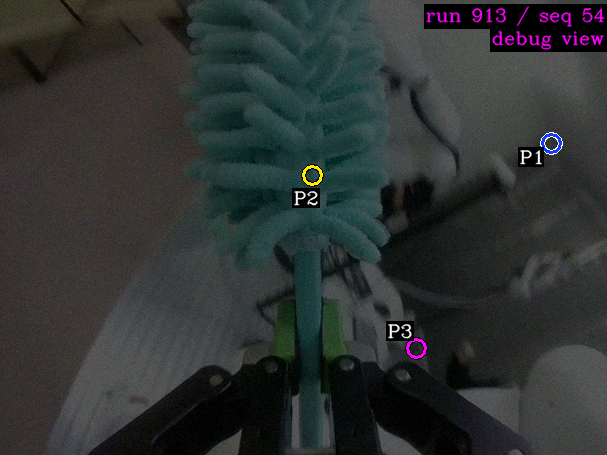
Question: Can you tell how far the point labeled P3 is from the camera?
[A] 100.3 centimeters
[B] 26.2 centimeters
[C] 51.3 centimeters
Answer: A

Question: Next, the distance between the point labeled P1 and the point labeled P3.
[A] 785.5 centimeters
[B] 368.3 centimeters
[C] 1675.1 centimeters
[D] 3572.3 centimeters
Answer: B

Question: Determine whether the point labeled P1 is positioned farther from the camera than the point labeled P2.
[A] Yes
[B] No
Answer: A

